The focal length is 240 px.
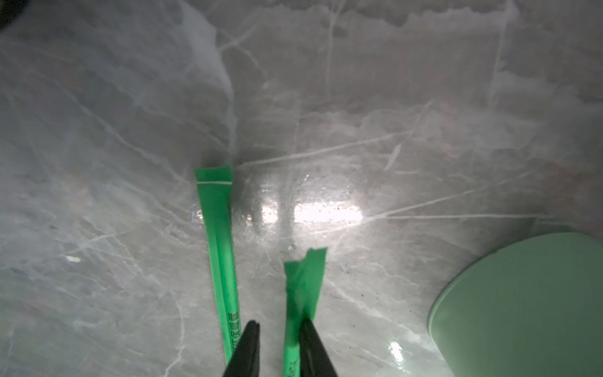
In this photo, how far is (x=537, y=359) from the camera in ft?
0.34

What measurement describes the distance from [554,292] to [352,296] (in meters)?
0.09

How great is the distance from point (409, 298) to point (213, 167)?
0.13 meters

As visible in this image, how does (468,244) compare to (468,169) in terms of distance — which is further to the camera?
(468,244)

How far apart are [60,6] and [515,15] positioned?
140 mm

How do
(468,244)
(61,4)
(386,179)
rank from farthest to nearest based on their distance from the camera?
(468,244)
(386,179)
(61,4)

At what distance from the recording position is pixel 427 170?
0.11 meters

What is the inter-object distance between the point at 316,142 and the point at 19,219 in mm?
129

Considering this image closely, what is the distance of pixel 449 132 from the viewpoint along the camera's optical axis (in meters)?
0.10

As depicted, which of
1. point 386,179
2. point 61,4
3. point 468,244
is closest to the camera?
point 61,4

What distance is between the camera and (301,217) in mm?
110

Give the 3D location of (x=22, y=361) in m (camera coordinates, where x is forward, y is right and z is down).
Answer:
(0.134, -0.174, 0.101)

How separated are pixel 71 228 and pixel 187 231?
5.0 cm

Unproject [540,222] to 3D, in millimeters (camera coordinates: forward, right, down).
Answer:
(127, 116, 16)

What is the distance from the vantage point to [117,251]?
0.11m

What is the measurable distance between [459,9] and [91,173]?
0.460 ft

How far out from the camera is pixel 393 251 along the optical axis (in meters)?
0.12

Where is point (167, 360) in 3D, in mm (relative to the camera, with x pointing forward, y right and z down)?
(148, -87, 105)

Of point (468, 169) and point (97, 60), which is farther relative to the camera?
point (468, 169)

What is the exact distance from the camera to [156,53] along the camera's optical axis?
0.08 metres

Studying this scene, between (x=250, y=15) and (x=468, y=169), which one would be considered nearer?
(x=250, y=15)

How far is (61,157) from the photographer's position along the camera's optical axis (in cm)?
8.5

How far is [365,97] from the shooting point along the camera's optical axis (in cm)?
9.0
